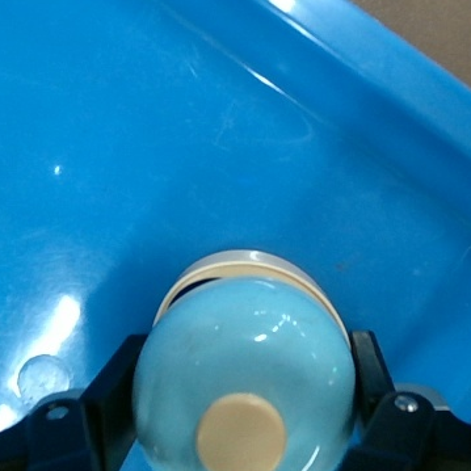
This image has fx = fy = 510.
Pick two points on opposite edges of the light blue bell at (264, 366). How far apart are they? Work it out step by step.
True size ≈ 5.5 cm
Endpoints: (137, 366), (354, 366)
Size in the image = 354 − 137 = 217 px
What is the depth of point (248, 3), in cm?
13.1
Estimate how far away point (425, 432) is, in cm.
10.2
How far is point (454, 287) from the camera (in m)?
0.158
